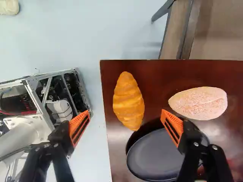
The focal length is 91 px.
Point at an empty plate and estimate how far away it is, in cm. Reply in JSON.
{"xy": [157, 155], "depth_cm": 28.5}
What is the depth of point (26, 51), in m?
0.858
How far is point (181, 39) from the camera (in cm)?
29.8
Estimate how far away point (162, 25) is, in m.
0.783
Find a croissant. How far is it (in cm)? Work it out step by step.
Position in the image: (129, 100)
Edges: (112, 100), (143, 101)
Size in pixels = √((143 − 112)² + (101 − 100)²) = 31 px
Real size ≈ 6.3 cm
Depth = focal length × real size ÷ size in pixels = 91 × 6.3 ÷ 31 = 18.5 cm
